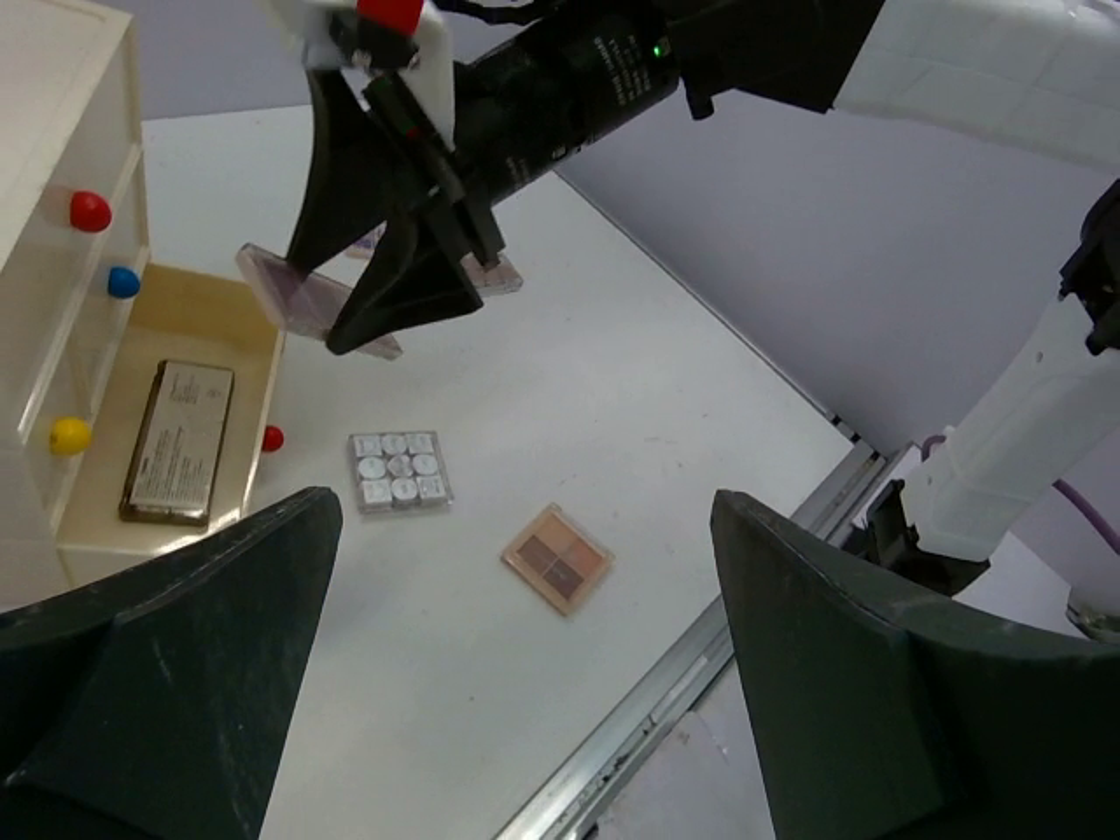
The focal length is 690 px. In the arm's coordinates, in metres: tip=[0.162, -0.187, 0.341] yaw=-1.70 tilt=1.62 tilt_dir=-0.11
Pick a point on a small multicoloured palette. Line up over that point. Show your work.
Small multicoloured palette: at (553, 555)
Where the gripper would land: (317, 826)
Gap right in the image ≈ 0.134 m
Gap up in the image ≈ 0.199 m
Image right, in the arm's axes = (cos(yaw), sin(yaw)) = (cos(-1.70), sin(-1.70)) = (-0.129, -0.992)
Image up, in the arm's axes = (-sin(yaw), cos(yaw)) = (0.992, -0.129)
Move = gap right × image right + gap up × image up = 0.134 × (-0.129, -0.992) + 0.199 × (0.992, -0.129) = (0.180, -0.159) m
New position = tip + move = (0.162, -0.187) + (0.180, -0.159) = (0.342, -0.346) m
Length of the move = √(0.180² + (-0.159)²) = 0.240 m
Already lined up (within 0.02 m)? 0.240 ≥ 0.02, so no
